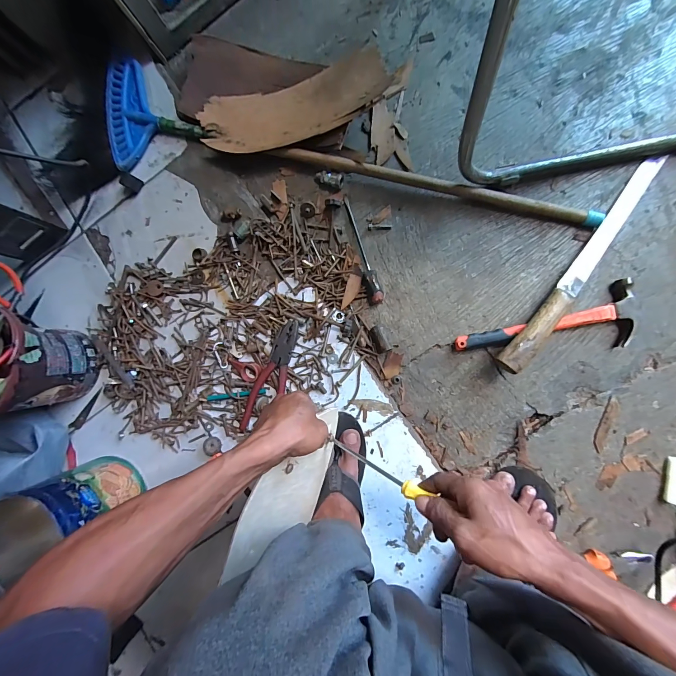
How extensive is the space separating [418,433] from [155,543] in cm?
39.4

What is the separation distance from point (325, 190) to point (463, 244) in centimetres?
25.3

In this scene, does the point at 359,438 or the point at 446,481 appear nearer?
the point at 446,481

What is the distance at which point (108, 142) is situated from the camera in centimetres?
58.1

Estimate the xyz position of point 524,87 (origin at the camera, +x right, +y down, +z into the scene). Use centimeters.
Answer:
(29.9, -40.1, 52.1)

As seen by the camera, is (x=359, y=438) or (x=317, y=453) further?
(x=359, y=438)

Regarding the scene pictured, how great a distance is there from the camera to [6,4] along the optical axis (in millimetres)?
533

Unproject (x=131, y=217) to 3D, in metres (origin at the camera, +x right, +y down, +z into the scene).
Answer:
(-0.382, -0.224, 0.601)

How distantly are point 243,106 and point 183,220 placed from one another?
225 millimetres

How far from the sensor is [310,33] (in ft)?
1.933

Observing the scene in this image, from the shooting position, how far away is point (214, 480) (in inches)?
11.71

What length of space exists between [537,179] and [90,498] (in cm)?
83.7

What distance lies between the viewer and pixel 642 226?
1.619 feet

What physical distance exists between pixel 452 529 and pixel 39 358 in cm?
60.4

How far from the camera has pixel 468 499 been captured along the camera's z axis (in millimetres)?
314

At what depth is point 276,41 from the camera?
1.943ft

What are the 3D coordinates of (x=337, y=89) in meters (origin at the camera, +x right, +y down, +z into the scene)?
(0.000, -0.411, 0.537)

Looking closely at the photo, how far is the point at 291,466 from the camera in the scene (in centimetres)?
40.4

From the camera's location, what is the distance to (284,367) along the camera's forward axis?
1.752 ft

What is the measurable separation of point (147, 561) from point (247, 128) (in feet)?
2.021

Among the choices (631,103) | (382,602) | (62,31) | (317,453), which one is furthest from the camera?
(62,31)

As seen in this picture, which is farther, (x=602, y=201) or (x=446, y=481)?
(x=602, y=201)

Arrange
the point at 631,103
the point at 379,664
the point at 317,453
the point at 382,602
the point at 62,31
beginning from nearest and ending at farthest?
the point at 379,664 < the point at 382,602 < the point at 317,453 < the point at 631,103 < the point at 62,31
